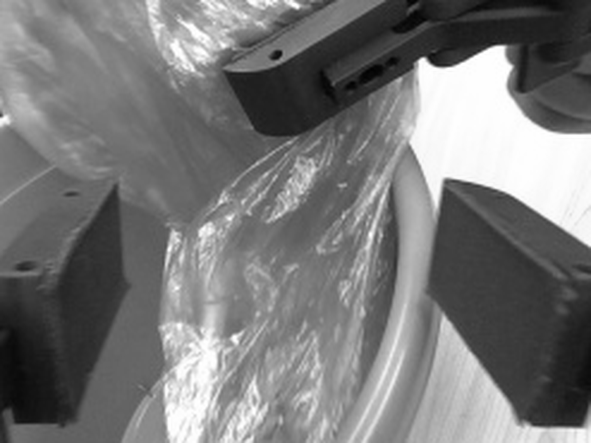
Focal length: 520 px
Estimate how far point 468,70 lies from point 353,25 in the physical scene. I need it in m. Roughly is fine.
0.41 meters

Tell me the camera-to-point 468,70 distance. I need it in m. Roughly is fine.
0.48 meters

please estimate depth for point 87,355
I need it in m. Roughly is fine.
0.08 meters

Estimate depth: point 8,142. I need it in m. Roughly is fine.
0.22 meters

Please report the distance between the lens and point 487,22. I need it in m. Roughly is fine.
0.11 meters

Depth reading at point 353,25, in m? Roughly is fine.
0.11 meters

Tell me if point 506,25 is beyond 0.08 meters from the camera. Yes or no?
yes

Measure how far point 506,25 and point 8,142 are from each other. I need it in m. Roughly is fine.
0.20 meters

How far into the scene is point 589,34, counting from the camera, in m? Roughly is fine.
0.11 meters

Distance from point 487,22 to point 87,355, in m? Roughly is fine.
0.10 meters

